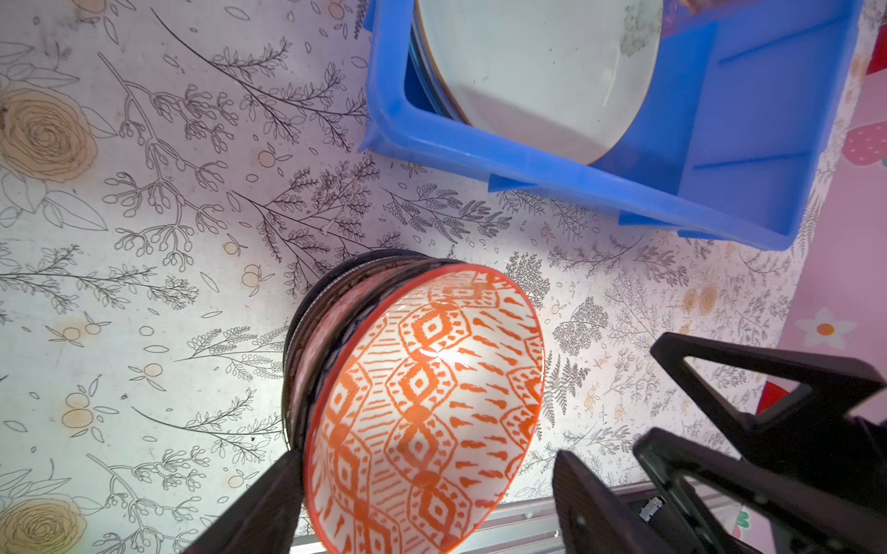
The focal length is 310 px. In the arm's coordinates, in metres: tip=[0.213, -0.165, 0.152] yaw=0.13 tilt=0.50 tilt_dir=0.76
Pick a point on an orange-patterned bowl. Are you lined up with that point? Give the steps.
Orange-patterned bowl: pixel (426, 412)
Where the gripper would land: (372, 375)
Gap right in the image ~ 0.031 m
Gap up in the image ~ -0.026 m
Image right, in the arm's axes = (cos(yaw), sin(yaw)) = (cos(0.13), sin(0.13)) = (0.992, 0.130)
Image up, in the arm's axes = (-sin(yaw), cos(yaw)) = (-0.130, 0.992)
Move = gap right * image right + gap up * image up = 0.031 * (0.992, 0.130) + (-0.026) * (-0.130, 0.992) = (0.034, -0.022) m
New position = tip + move = (0.213, -0.165) + (0.034, -0.022) = (0.247, -0.187) m
Length of the move = sqrt(0.034**2 + (-0.022)**2) = 0.040 m
Lined up (within 0.02 m)? 0.040 >= 0.02, so no
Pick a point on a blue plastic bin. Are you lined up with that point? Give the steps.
Blue plastic bin: pixel (709, 168)
Where the gripper would land: (372, 375)
Gap right in the image ~ 0.356 m
Gap up in the image ~ 0.126 m
Image right, in the arm's axes = (cos(yaw), sin(yaw)) = (cos(0.13), sin(0.13)) = (0.992, 0.130)
Image up, in the arm's axes = (-sin(yaw), cos(yaw)) = (-0.130, 0.992)
Move = gap right * image right + gap up * image up = 0.356 * (0.992, 0.130) + 0.126 * (-0.130, 0.992) = (0.337, 0.171) m
New position = tip + move = (0.213, -0.165) + (0.337, 0.171) = (0.550, 0.006) m
Length of the move = sqrt(0.337**2 + 0.171**2) = 0.378 m
Lined up (within 0.02 m)? 0.378 >= 0.02, so no
